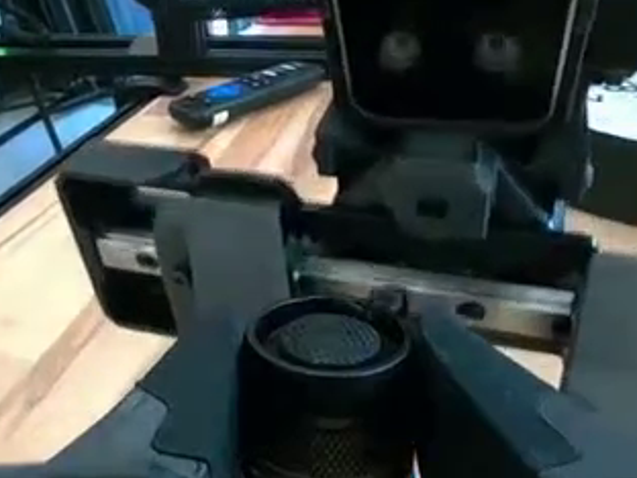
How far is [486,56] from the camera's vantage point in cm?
12.4

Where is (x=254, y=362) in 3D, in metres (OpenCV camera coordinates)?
(-0.009, 0.016, 0.087)

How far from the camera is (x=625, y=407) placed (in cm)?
12.7

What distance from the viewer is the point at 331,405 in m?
0.09

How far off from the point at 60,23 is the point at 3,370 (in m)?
2.54

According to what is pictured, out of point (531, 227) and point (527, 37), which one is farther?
point (531, 227)

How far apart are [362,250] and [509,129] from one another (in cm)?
4.0

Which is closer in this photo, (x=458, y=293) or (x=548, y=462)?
(x=548, y=462)

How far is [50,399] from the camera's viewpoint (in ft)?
0.86

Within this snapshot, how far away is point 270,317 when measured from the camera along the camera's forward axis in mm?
97

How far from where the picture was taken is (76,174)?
157 mm

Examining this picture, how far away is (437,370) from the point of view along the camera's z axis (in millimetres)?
81

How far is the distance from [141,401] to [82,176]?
10.0 cm

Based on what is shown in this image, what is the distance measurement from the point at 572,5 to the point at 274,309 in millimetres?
72

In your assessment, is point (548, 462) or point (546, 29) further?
point (546, 29)

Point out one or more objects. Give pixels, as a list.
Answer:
- flashlight (321, 419)

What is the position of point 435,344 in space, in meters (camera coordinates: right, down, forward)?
(0.015, 0.013, 0.086)

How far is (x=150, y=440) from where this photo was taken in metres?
0.06
